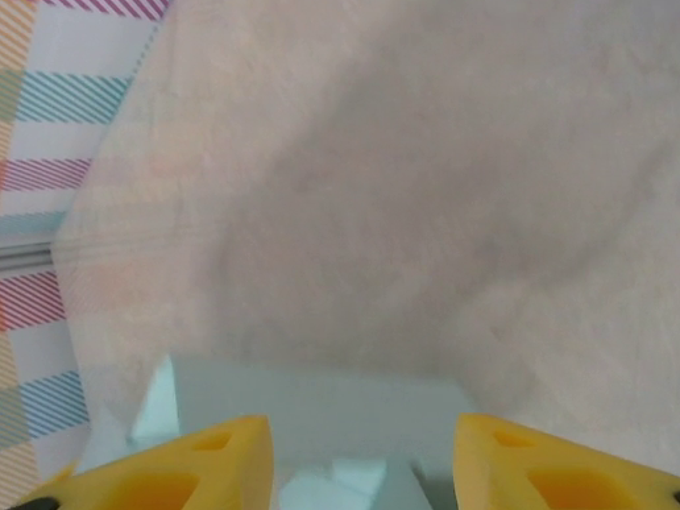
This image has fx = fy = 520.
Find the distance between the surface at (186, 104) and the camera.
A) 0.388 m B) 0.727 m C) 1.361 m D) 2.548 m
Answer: A
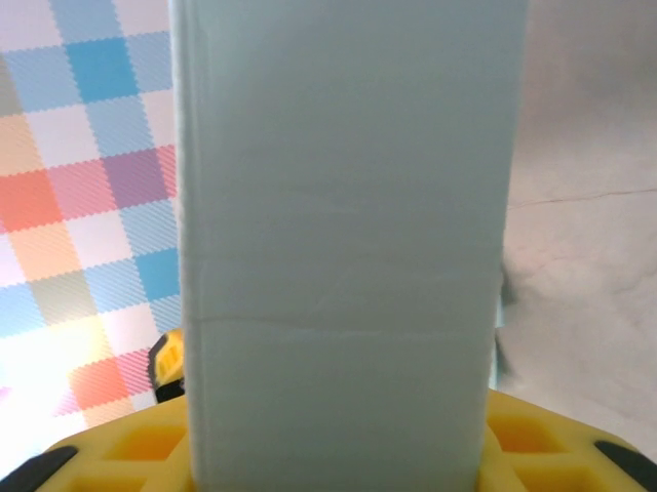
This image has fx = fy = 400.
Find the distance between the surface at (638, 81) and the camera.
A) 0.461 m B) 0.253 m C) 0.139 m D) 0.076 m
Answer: C
